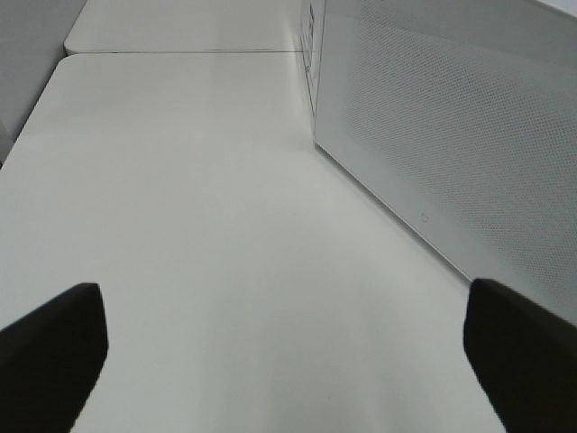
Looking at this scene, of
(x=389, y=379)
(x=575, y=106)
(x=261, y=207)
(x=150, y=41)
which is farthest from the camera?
(x=150, y=41)

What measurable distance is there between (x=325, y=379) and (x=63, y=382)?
10.40 inches

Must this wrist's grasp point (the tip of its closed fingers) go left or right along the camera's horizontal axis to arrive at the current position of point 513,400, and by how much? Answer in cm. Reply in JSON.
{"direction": "right", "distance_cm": 5.1}

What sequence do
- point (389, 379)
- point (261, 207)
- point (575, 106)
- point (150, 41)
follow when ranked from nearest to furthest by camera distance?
point (575, 106)
point (389, 379)
point (261, 207)
point (150, 41)

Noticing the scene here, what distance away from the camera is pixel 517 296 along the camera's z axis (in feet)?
0.342

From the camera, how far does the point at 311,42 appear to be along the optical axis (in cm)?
50.2

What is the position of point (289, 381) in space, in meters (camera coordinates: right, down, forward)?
(0.002, 0.137, 0.333)

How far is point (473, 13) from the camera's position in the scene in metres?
0.279

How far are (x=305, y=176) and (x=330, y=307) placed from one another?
158 millimetres

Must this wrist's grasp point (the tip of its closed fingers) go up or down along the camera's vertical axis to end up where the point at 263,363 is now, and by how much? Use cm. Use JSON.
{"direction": "down", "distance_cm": 9.6}

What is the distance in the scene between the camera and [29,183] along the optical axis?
493 millimetres

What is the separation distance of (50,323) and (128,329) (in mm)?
295

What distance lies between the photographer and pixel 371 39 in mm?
364

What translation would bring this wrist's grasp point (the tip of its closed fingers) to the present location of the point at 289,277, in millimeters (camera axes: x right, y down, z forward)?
(3, 40, 275)

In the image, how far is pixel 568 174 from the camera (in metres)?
0.266

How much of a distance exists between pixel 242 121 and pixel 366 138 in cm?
18.6

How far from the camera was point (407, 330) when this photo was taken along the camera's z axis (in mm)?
357

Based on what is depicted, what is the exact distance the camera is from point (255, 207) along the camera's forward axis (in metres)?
0.454

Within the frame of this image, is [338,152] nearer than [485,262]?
No

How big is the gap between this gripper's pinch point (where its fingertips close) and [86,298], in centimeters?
5.1

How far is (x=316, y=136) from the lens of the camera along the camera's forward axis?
0.502 meters

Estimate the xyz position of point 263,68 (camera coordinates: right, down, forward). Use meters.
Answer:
(-0.033, -0.182, 0.631)

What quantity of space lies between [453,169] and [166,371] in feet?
0.881

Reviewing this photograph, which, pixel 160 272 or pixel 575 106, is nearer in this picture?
pixel 575 106

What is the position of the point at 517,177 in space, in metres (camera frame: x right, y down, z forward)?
(0.153, -0.013, 0.298)

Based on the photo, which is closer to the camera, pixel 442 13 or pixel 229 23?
pixel 442 13
